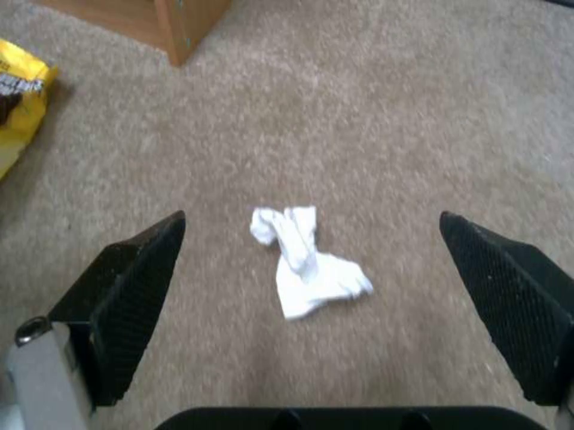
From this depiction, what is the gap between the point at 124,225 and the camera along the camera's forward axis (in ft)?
0.719

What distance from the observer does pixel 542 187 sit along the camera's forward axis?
25.8 centimetres

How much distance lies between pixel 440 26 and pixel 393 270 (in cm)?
28.2

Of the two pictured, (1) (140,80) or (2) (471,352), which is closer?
(2) (471,352)

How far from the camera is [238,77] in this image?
0.298m

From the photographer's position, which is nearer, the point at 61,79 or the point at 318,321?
the point at 318,321

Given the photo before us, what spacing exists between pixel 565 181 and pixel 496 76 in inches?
4.60

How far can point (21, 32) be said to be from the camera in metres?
0.305

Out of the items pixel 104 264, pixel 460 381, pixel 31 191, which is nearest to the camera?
pixel 104 264

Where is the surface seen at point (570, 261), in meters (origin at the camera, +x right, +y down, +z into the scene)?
(0.222, 0.027, 0.225)

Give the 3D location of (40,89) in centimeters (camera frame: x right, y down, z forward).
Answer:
(-22.0, -8.4, 25.6)

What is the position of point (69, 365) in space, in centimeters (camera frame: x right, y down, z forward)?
(-4.5, 2.3, 5.9)

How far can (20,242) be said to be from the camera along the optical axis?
0.682ft

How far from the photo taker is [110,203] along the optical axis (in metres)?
0.227

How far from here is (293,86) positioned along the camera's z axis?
29.7 cm

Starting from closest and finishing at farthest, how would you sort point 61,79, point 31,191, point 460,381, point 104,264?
point 104,264, point 460,381, point 31,191, point 61,79

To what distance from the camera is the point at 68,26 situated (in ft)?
1.040

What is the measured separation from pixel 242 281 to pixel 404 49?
0.920 ft

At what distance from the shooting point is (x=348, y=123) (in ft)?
0.918

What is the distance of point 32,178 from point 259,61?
0.713ft

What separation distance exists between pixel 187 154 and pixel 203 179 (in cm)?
2.6

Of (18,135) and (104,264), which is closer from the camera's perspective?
(104,264)

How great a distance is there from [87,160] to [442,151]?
31.5 cm
